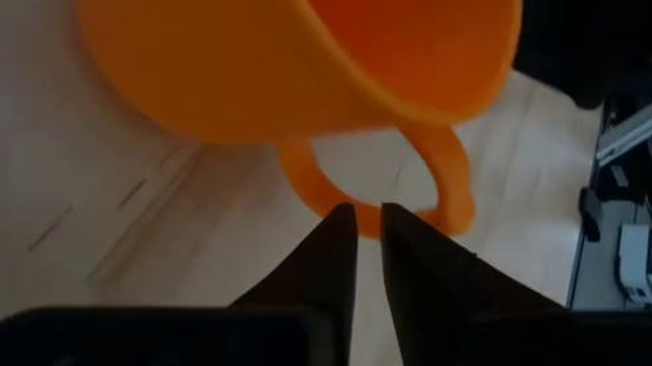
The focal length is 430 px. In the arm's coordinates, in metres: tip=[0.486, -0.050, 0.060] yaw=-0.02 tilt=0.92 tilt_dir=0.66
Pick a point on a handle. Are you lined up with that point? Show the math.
Handle: at (319, 186)
Going straight down, the gripper lands at: (237, 225)
Offset right in the image ≈ 0.018 m
Offset up in the image ≈ 0.013 m
Image right, in the arm's axes = (cos(yaw), sin(yaw)) = (cos(-0.02), sin(-0.02)) = (1.000, -0.020)
Image up, in the arm's axes = (-sin(yaw), cos(yaw)) = (0.020, 1.000)
Move = offset right × image right + offset up × image up = 0.018 × (1.000, -0.020) + 0.013 × (0.020, 1.000) = (0.018, 0.013) m
New position = tip + move = (0.486, -0.050) + (0.018, 0.013) = (0.504, -0.037) m
Distance to move = √(0.018² + 0.013²) = 0.022 m
Lined up (within 0.02 m)? 0.022 ≥ 0.02, so no
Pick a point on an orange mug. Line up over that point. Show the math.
Orange mug: at (292, 24)
Going straight down, the gripper lands at: (237, 225)
Offset right in the image ≈ -0.042 m (measured parallel to the ground, though from here the point appears right of the landing spot)
Offset up in the image ≈ 0.034 m
Image right, in the arm's axes = (cos(yaw), sin(yaw)) = (cos(-0.02), sin(-0.02)) = (1.000, -0.020)
Image up, in the arm's axes = (-sin(yaw), cos(yaw)) = (0.020, 1.000)
Move = offset right × image right + offset up × image up = -0.042 × (1.000, -0.020) + 0.034 × (0.020, 1.000) = (-0.041, 0.035) m
New position = tip + move = (0.486, -0.050) + (-0.041, 0.035) = (0.445, -0.015) m
Distance to move = √((-0.041)² + 0.035²) = 0.054 m
Lined up before the move (within 0.02 m)? 0.054 ≥ 0.02, so no
